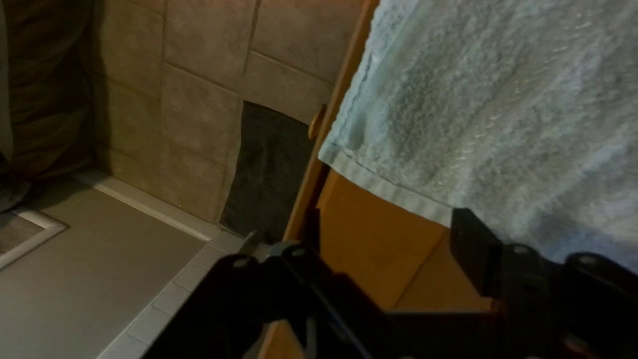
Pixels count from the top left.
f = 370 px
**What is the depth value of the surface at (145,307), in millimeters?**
approximately 1276 mm

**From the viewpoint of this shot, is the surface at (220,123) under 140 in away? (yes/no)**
yes

